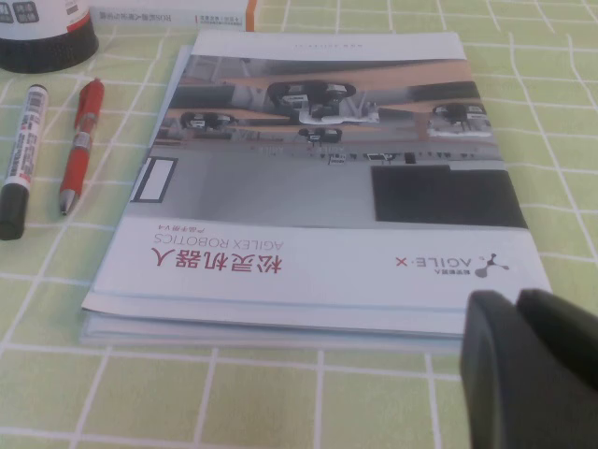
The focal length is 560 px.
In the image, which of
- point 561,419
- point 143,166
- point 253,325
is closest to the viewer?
point 561,419

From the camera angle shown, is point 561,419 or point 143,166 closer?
point 561,419

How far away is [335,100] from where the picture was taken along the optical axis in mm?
389

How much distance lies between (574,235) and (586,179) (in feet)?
0.185

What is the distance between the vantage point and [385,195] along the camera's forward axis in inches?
12.39

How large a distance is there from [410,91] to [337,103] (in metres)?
0.054

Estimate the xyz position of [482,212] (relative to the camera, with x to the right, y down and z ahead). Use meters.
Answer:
(0.102, -0.010, 0.304)

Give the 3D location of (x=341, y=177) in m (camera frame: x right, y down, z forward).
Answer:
(0.029, -0.031, 0.327)

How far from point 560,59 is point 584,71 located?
22mm

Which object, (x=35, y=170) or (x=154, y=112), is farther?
(x=154, y=112)

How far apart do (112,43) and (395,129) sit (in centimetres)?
25.1

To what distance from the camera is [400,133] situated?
14.12 inches

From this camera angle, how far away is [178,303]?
0.260m

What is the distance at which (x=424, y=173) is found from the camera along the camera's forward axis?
1.078 feet

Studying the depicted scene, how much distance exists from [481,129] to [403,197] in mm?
89

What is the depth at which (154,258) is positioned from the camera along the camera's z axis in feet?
0.905

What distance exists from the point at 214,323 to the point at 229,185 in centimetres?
9.2

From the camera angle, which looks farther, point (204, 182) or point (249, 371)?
point (204, 182)

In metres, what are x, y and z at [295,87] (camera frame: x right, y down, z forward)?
(0.003, -0.102, 0.401)

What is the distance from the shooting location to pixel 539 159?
36.1 centimetres

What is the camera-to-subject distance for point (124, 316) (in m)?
0.254

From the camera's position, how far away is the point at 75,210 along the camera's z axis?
318 mm

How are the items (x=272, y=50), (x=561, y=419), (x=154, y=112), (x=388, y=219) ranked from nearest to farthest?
(x=561, y=419) < (x=388, y=219) < (x=154, y=112) < (x=272, y=50)
